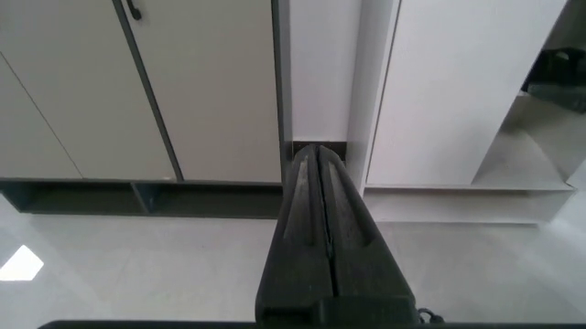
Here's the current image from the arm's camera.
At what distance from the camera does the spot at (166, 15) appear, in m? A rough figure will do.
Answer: 0.48 m
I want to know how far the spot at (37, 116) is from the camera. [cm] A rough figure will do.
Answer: 62 cm
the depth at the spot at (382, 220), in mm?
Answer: 773 mm
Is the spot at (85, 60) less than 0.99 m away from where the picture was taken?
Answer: yep
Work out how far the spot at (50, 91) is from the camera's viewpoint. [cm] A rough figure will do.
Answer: 58 cm
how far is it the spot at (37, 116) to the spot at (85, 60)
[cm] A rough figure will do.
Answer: 19 cm
